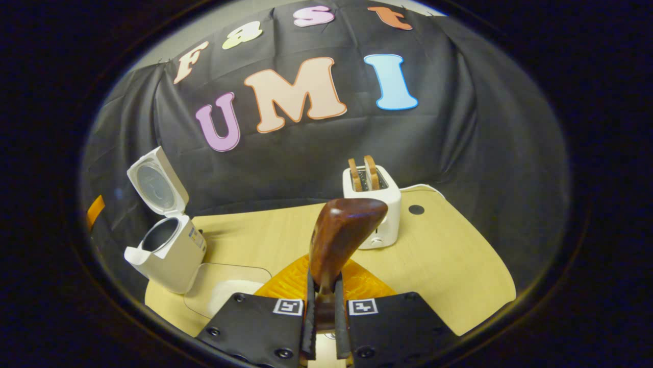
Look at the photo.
The distance from the camera to the light wooden table at pixel <449, 266> comes out to 0.263 m.
Relative to the camera, the white toaster at pixel <393, 214> sits at a depth of 0.326 m.
Given the spot at <278, 87> and the spot at <441, 265>, the farther one from the lens is the spot at <278, 87>.
Measured from the camera, the spot at <306, 117> is 0.590 m away.
The z-distance from the camera to the spot at <297, 117> is 0.591 m.
Seen from the camera, the spot at <335, 119> lies at a depth of 0.591 m.
By my estimate, the spot at <360, 101> is 0.547 m from the camera.
The depth of the spot at <232, 130> is 0.604 m.
